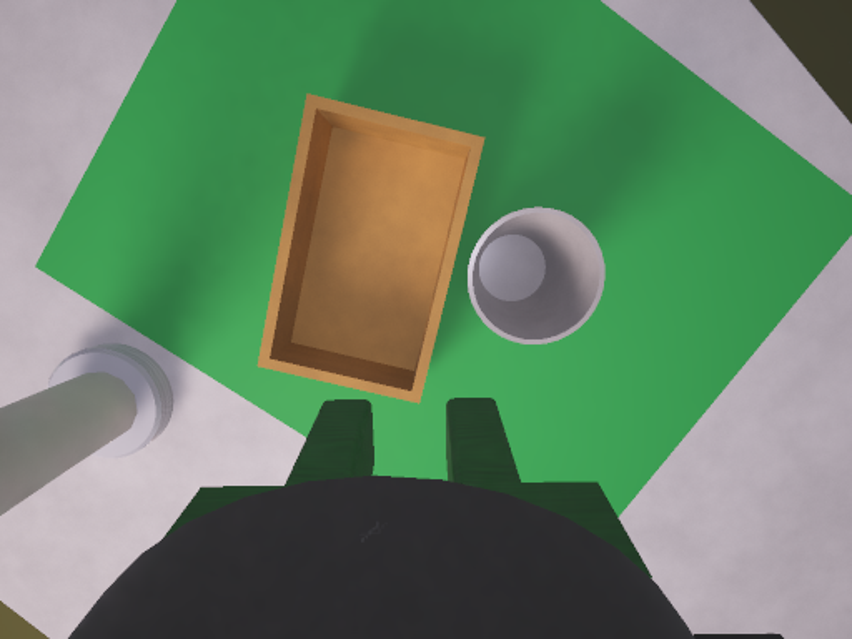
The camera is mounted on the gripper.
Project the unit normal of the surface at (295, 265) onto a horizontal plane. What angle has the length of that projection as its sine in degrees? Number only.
90
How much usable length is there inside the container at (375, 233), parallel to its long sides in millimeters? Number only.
164
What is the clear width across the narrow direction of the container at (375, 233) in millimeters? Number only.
99
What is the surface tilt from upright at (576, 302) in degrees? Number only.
8
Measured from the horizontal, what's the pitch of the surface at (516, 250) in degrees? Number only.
0
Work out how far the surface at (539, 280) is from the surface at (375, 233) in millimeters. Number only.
130
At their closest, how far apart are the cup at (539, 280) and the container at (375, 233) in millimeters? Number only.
11
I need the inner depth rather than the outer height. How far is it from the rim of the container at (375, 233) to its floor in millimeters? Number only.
50
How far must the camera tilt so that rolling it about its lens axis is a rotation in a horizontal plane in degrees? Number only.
10
